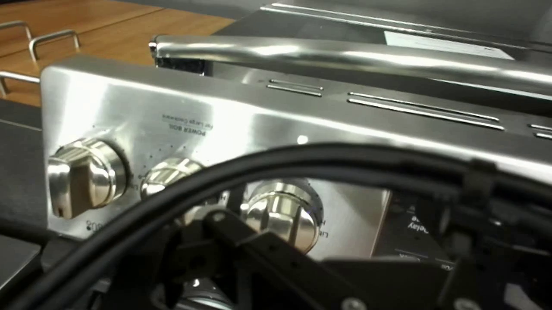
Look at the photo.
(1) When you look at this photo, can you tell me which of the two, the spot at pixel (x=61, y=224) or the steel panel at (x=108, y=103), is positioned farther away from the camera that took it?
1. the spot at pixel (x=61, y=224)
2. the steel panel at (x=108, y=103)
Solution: 1.
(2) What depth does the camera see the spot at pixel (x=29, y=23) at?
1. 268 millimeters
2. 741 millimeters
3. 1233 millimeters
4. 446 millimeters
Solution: 2.
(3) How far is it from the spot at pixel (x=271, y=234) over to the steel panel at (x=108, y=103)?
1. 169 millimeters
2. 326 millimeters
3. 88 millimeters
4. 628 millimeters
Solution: 1.
